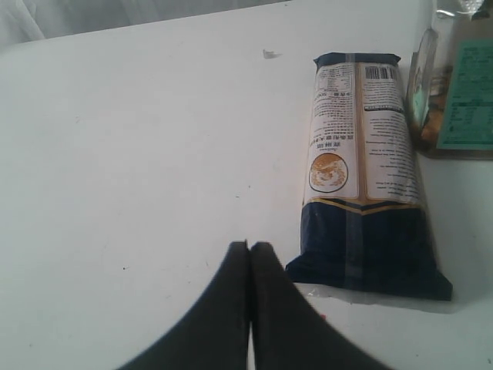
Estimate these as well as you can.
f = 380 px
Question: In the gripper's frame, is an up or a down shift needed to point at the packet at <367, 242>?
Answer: down

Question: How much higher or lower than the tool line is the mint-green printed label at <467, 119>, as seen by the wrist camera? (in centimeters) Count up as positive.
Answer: 0.5

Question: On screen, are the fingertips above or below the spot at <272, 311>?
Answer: above

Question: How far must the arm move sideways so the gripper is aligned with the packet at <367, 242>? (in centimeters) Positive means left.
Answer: -7.5

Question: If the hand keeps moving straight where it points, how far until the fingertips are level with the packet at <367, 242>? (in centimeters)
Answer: 10.7

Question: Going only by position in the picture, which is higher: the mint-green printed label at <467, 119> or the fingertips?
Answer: the mint-green printed label at <467, 119>

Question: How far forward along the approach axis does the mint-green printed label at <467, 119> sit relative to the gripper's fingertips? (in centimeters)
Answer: 18.2

